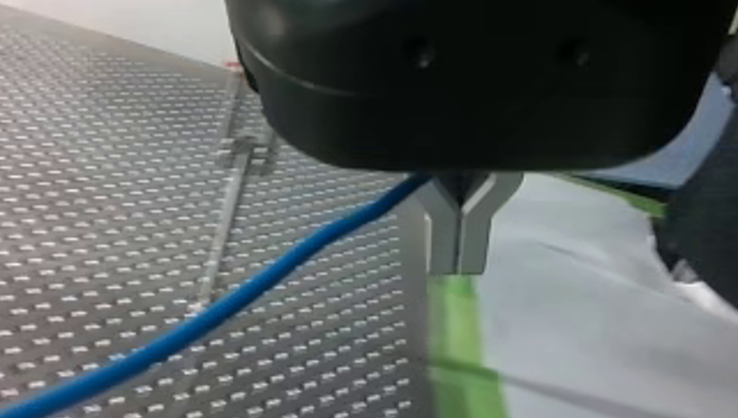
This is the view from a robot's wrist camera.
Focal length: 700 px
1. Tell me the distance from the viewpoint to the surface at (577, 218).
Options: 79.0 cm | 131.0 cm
79.0 cm
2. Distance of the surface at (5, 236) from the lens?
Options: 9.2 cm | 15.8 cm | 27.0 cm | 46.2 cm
46.2 cm
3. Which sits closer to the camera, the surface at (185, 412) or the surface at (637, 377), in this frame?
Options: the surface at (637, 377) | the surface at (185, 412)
the surface at (185, 412)
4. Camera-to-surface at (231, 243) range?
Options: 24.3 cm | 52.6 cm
52.6 cm
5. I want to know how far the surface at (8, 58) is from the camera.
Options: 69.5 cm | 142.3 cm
69.5 cm
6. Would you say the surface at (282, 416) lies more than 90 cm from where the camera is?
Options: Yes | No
No
